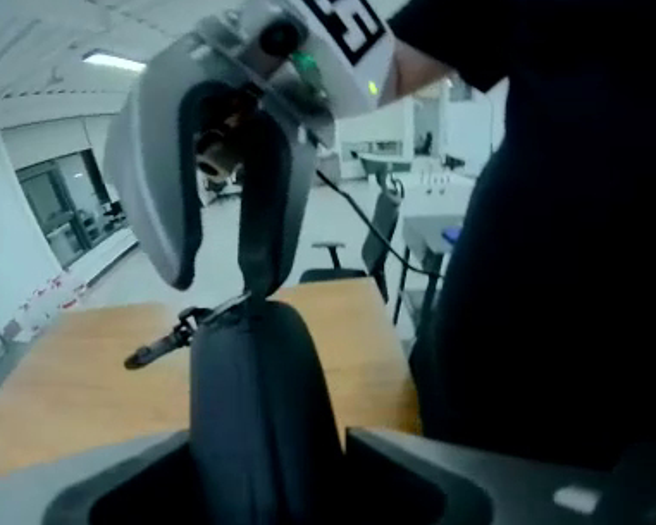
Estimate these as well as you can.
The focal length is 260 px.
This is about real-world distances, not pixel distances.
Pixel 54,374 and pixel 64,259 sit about 3462 mm from each other.
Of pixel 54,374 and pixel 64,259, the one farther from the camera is pixel 64,259.
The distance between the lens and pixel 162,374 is 368 mm.
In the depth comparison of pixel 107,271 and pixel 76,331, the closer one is pixel 76,331.
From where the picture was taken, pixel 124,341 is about 440 mm away.
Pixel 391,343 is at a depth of 431 mm.
